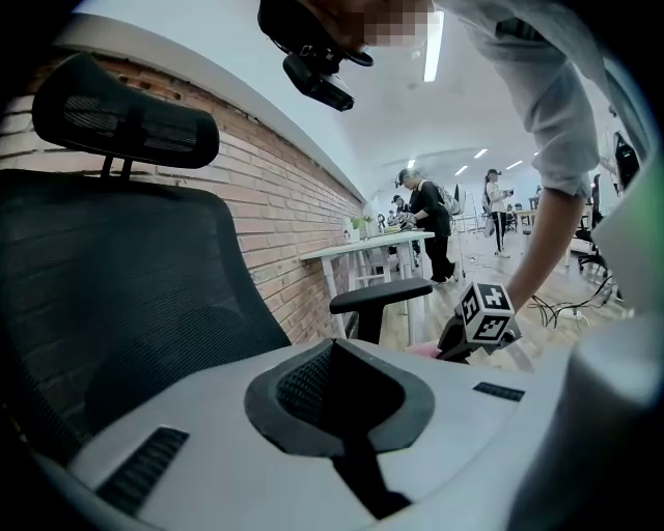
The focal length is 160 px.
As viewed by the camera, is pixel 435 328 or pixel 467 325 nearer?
pixel 467 325

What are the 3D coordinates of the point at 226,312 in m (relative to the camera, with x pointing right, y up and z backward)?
(-0.227, -0.108, -0.281)

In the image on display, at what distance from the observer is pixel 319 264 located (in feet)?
3.428

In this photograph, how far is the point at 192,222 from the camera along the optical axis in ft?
0.921

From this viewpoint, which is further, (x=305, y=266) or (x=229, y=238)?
(x=305, y=266)

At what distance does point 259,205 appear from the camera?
2.037ft

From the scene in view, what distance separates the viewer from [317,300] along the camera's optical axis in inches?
37.55

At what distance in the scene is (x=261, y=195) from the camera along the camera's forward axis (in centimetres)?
63.8

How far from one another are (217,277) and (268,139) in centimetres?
83.2

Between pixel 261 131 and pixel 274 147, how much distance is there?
0.119m

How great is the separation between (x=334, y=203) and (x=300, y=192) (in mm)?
666

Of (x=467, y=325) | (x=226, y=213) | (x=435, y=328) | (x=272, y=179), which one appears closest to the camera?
(x=467, y=325)

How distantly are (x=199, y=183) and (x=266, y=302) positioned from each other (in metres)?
0.486

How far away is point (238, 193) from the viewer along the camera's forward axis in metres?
0.518

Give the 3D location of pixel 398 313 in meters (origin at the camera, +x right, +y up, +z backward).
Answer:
(0.689, -0.561, -1.557)

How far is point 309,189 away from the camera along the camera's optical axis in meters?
1.091

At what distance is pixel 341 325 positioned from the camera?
0.852 metres
